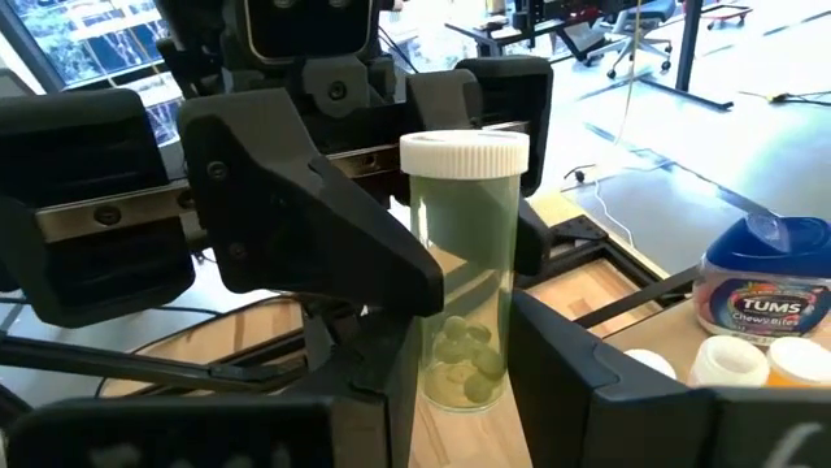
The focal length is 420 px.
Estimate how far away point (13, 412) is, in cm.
43.2
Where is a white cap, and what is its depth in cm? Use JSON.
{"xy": [457, 155], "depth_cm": 8.1}
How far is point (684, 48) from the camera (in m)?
2.779
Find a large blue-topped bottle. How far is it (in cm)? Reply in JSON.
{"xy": [760, 294], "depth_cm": 26.2}
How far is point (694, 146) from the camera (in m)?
2.318
